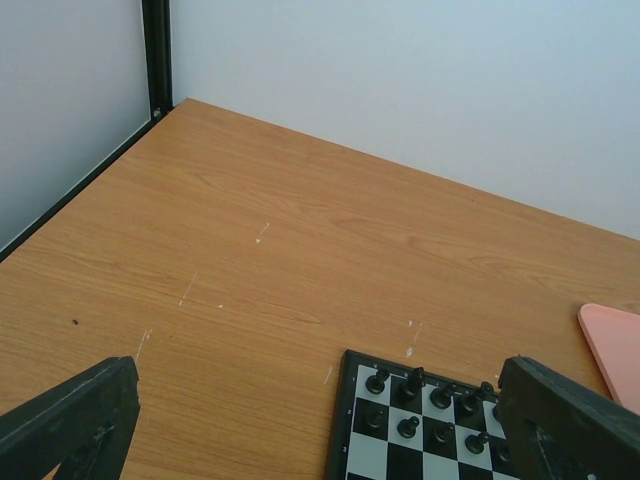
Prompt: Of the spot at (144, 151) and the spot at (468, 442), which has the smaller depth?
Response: the spot at (468, 442)

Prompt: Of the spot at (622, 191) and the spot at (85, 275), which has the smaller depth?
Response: the spot at (85, 275)

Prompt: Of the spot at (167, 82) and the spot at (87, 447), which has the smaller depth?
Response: the spot at (87, 447)

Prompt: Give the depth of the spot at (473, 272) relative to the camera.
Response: 53.3 cm

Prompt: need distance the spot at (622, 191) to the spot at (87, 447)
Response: 80.9 cm

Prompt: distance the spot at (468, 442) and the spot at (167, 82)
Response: 66.7 cm

